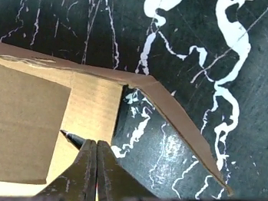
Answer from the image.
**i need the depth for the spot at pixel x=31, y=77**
118 mm

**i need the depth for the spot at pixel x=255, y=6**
170 mm

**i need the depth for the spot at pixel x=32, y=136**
122 mm

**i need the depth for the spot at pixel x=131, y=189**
86 mm

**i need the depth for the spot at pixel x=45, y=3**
192 mm

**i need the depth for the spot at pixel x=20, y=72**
115 mm

